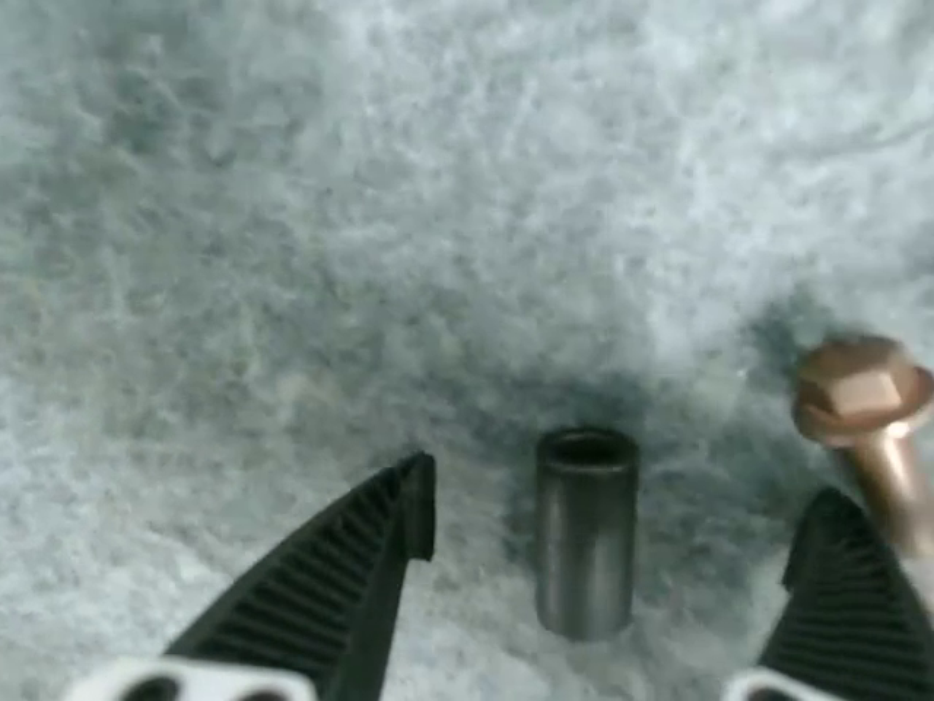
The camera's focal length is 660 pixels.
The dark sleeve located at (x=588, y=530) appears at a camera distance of 0.11 meters.
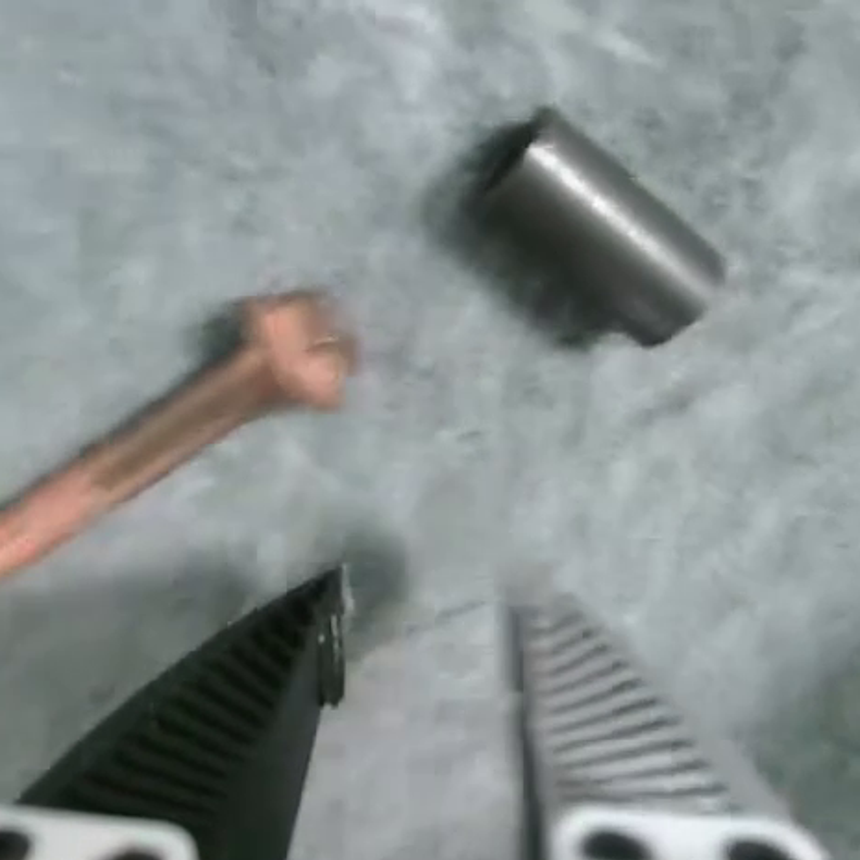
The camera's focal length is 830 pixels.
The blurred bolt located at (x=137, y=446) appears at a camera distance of 0.13 meters.
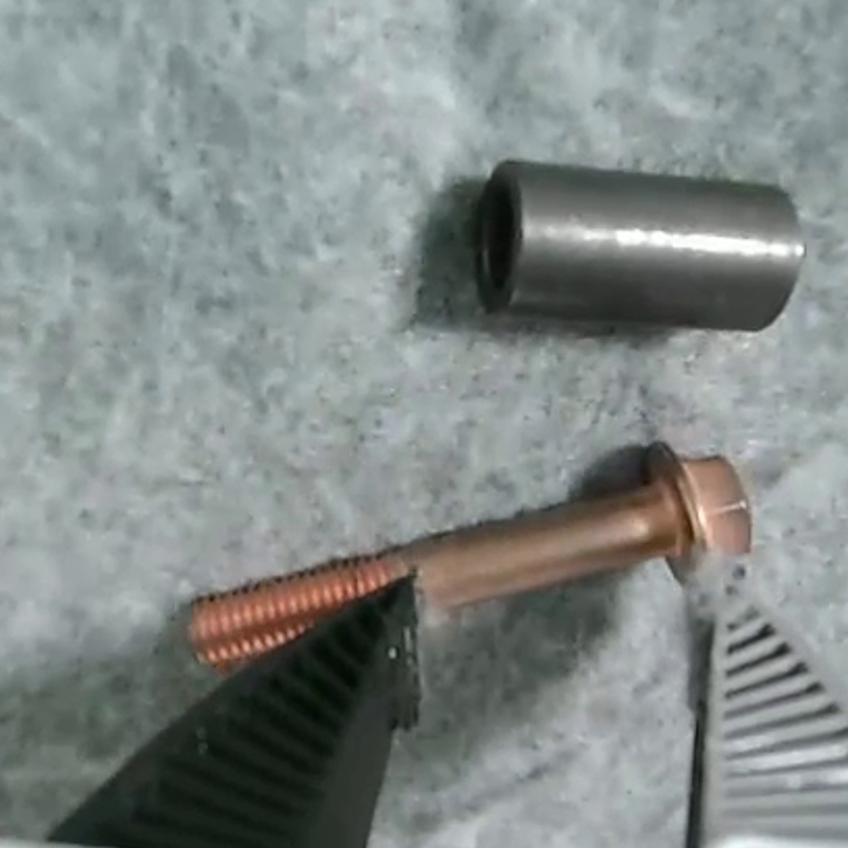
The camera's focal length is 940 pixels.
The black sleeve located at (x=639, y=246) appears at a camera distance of 0.10 meters.
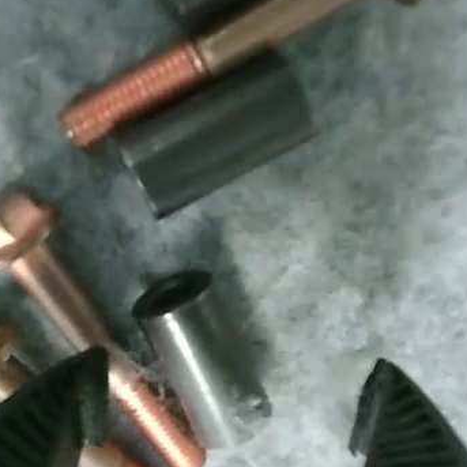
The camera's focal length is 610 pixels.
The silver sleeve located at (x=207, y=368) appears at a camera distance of 0.12 meters.
